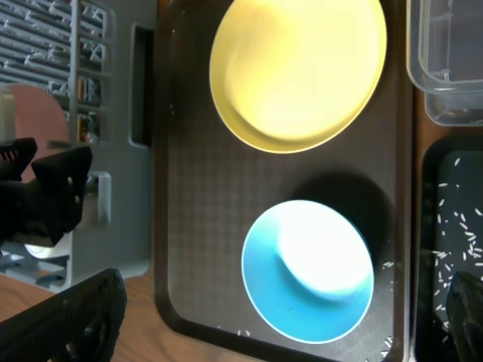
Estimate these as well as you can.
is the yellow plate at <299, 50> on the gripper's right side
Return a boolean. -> true
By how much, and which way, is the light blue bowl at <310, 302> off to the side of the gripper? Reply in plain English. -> 2.7 cm right, roughly.
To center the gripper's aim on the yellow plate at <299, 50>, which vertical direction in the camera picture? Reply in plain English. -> Direction: up.
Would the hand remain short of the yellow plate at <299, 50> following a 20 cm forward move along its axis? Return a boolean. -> true
